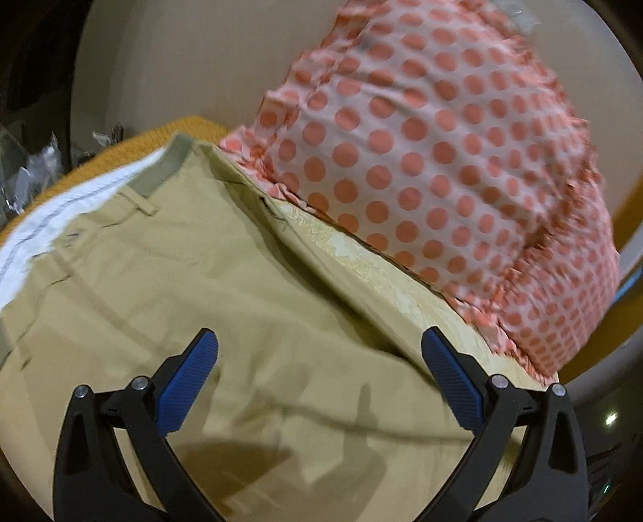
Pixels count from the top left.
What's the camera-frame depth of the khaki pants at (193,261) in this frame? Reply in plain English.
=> 6.8 in.
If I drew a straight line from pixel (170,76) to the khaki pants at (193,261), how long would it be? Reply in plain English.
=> Somewhere around 18.2 in.
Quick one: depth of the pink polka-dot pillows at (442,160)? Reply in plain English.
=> About 10.1 in from the camera.
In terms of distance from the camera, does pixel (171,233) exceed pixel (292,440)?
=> yes
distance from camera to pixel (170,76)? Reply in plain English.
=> Somewhere near 12.7 in.
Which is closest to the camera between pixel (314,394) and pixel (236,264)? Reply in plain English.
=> I'd say pixel (314,394).
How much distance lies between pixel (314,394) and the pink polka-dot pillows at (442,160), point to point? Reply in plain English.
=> Just about 11.1 in.
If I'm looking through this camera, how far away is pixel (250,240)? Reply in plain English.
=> Maybe 8.5 in.
